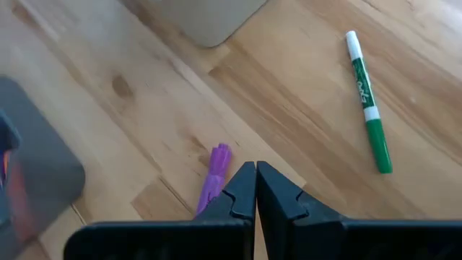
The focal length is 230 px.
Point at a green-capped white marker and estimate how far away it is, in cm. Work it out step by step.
Location: (374, 126)
Opposite edges: (351, 31), (385, 172)
Span in pixels = √((385 - 351)² + (172 - 31)²) = 145 px
Actual span ≈ 13.6 cm
Distance = focal length · actual span / span in pixels = 230 · 13.6 / 145 = 21.6 cm
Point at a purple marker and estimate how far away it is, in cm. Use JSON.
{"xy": [220, 157], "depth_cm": 20.8}
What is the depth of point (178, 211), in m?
0.21
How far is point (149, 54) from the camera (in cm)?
25.5
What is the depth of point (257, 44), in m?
0.24
